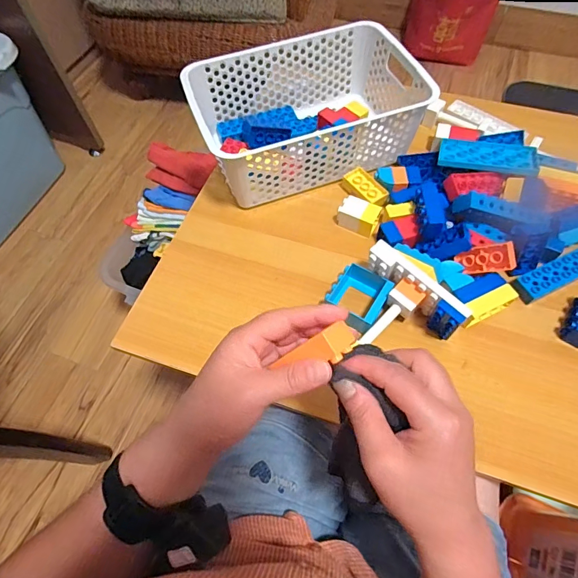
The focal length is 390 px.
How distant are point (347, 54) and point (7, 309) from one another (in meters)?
1.050

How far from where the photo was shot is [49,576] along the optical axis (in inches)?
11.04

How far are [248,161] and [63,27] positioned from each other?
160.9 centimetres

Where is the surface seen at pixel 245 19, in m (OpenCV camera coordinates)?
(-0.125, -0.781, 1.129)

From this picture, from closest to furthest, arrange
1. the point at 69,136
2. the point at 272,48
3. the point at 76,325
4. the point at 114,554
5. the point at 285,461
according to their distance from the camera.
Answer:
the point at 114,554, the point at 285,461, the point at 272,48, the point at 76,325, the point at 69,136

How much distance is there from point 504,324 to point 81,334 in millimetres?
978

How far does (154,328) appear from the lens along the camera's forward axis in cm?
48.3

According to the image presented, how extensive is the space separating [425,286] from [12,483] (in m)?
0.978

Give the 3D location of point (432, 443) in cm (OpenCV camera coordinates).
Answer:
(8.9, 9.6, 24.2)

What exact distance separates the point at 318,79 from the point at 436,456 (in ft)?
1.956

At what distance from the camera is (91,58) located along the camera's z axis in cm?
156.1

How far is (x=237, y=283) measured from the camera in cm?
50.6

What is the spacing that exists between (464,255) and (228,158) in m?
0.315

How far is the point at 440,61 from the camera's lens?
157.2 centimetres

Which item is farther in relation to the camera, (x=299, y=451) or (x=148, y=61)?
(x=148, y=61)

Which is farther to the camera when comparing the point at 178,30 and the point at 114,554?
the point at 178,30

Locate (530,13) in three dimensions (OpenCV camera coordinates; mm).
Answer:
(961, -1098, 1554)

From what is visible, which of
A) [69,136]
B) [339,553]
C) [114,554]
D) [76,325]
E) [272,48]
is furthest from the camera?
[69,136]

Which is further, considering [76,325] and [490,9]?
[490,9]

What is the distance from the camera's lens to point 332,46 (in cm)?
60.4

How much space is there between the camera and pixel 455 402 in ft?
0.860

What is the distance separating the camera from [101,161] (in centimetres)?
133.3

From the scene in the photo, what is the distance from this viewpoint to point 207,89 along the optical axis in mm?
588
